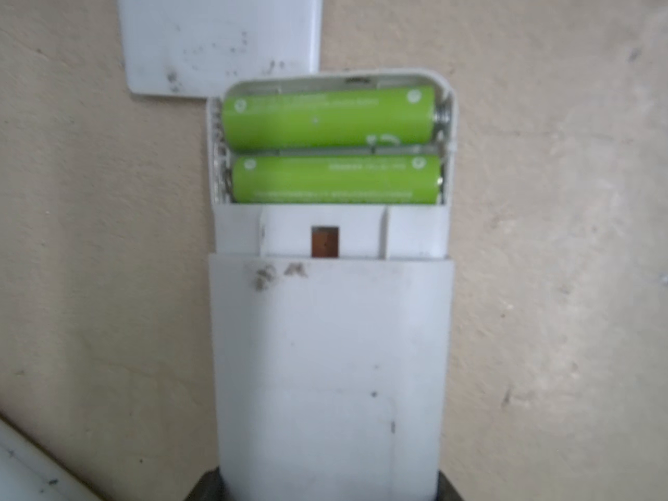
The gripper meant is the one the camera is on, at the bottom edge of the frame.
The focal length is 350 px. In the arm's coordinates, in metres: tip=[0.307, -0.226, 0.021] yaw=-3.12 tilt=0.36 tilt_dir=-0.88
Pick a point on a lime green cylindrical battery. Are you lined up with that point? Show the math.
Lime green cylindrical battery: pixel (367, 115)
Going straight down, the gripper lands at: (319, 493)
Error right in the image ~ 0.012 m
Error up in the image ~ 0.086 m
Image right, in the arm's axes = (cos(yaw), sin(yaw)) = (cos(-3.12), sin(-3.12)) = (-1.000, -0.022)
Image up, in the arm's axes = (-sin(yaw), cos(yaw)) = (0.022, -1.000)
Move = error right * image right + error up * image up = 0.012 * (-1.000, -0.022) + 0.086 * (0.022, -1.000) = (-0.010, -0.086) m
Target = tip + move = (0.307, -0.226) + (-0.010, -0.086) = (0.297, -0.312) m
Length of the move = sqrt((-0.010)**2 + (-0.086)**2) = 0.087 m
Lined up (within 0.02 m)? 0.087 >= 0.02, so no
